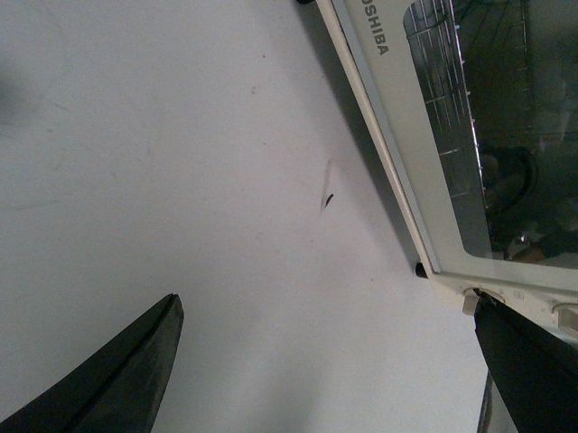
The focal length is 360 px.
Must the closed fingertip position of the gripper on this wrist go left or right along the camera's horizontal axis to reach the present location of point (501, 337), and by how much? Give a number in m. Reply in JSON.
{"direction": "right", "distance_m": 0.043}

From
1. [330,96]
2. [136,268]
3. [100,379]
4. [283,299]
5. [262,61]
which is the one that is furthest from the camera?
[330,96]

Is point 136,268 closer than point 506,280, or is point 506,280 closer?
point 136,268

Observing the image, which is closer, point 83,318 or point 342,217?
point 83,318

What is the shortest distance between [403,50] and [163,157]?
144 mm

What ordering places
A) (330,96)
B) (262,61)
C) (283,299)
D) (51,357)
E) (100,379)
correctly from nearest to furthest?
(100,379) → (51,357) → (262,61) → (283,299) → (330,96)

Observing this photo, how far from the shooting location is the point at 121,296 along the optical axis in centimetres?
14.7

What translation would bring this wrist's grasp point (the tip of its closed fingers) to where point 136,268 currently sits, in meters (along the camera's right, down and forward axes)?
(-0.073, -0.002, 0.051)

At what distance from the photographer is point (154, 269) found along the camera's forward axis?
0.521ft

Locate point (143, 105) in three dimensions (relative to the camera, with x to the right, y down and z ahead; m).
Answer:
(-0.062, -0.049, 0.152)

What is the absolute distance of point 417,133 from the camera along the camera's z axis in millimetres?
241

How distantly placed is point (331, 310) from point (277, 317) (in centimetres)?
6.3

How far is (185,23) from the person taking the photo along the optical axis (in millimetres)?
166

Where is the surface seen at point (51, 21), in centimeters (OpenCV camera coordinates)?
(-8.4, -7.1, 12.6)

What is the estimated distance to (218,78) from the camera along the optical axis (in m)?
0.181

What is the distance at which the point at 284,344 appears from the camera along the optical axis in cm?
23.1

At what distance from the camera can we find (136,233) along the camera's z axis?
0.152m

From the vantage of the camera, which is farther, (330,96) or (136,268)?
(330,96)

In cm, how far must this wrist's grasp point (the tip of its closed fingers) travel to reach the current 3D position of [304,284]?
14.4

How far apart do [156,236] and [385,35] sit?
0.161 metres

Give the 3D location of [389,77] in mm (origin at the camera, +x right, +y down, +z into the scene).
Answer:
(61, -87, 216)

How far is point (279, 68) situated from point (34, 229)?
0.514 feet

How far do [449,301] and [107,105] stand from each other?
0.360 m

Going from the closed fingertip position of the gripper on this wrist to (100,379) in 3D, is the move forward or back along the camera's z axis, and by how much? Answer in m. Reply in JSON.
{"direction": "back", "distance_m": 0.034}

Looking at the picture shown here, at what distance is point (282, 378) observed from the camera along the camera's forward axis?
0.754 feet

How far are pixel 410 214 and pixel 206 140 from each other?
0.194 meters

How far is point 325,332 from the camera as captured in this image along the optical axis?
26.7 cm
